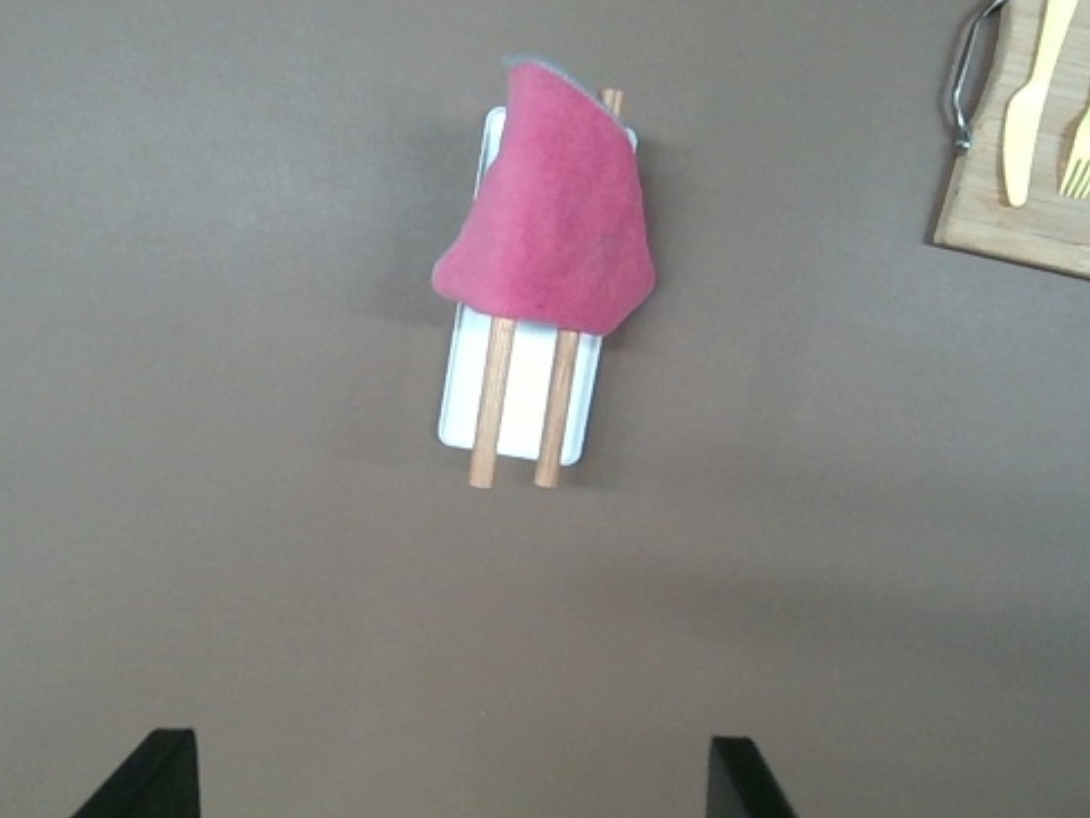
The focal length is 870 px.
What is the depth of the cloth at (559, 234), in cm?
50.2
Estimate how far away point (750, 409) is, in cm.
63.5
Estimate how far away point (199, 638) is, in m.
0.68
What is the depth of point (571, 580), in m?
0.66
